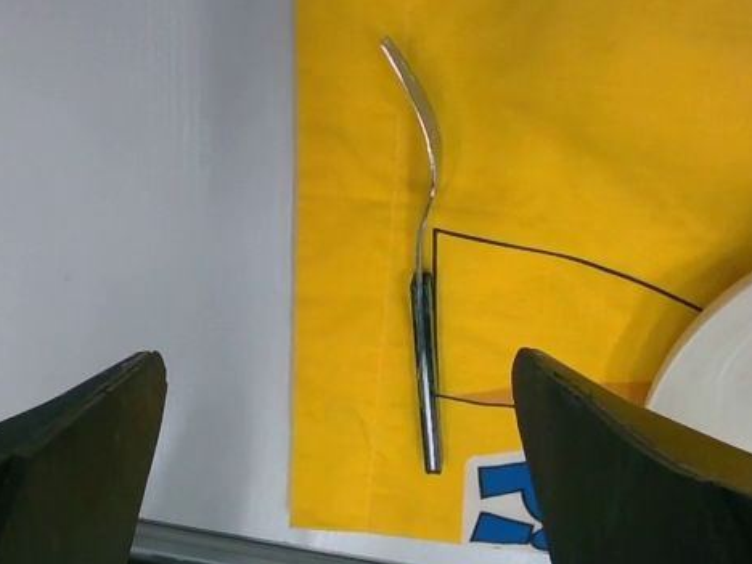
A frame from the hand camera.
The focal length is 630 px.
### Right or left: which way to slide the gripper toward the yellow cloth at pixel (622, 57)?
right

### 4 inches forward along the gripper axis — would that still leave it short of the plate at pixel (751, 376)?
no

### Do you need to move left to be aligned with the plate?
no

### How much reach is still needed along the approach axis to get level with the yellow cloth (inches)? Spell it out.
five inches

